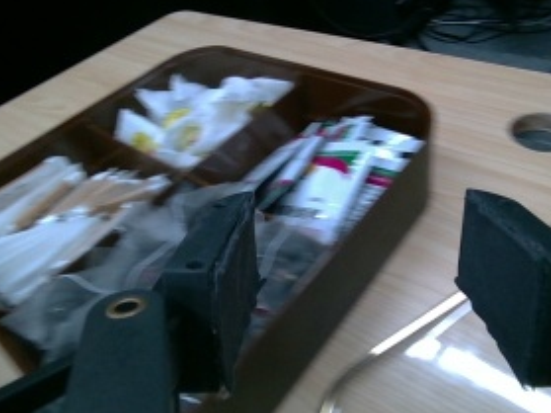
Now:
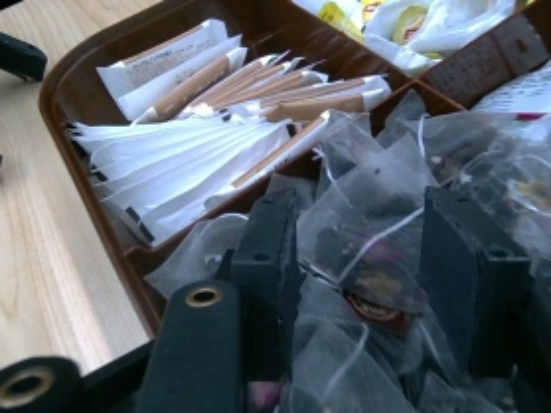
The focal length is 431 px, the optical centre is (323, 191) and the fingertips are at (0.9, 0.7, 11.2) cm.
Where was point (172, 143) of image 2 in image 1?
[25, 242]
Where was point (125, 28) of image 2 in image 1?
out of view
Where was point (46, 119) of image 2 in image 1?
out of view
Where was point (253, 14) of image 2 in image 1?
[91, 146]
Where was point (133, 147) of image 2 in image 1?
out of view
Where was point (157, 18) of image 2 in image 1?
[16, 161]
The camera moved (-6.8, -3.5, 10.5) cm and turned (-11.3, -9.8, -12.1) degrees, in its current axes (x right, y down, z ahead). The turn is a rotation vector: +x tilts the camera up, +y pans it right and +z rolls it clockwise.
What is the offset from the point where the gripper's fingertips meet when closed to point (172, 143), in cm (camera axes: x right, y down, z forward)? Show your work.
In image 1: (25, 242)
Lens distortion: too large to triangulate
Depth by eye ≈ 16.6 cm
Right of the camera = (x - centre x) × depth / focal length = (172 - 323) × 16.6 / 431 = -5.8 cm
Down from the camera = (y - centre y) × depth / focal length = (143 - 191) × 16.6 / 431 = -1.8 cm
Offset = (right, down, depth) - fingertips = (-5.8, -1.8, 16.6) - (0.9, 0.7, 11.2) = (-6.7, -2.5, 5.4) cm
Between the fingers? no
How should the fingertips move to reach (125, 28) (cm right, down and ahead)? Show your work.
In image 1: out of view, so can't triangulate
Depth by eye ≈ 21.0 cm
Right of the camera = (x - centre x) × depth / focal length = (125 - 323) × 21.0 / 431 = -9.6 cm
Down from the camera = (y - centre y) × depth / focal length = (28 - 191) × 21.0 / 431 = -7.9 cm
Offset = (right, down, depth) - fingertips = (-9.6, -7.9, 21.0) - (0.9, 0.7, 11.2) = (-10.5, -8.6, 9.8) cm
Between the fingers? no
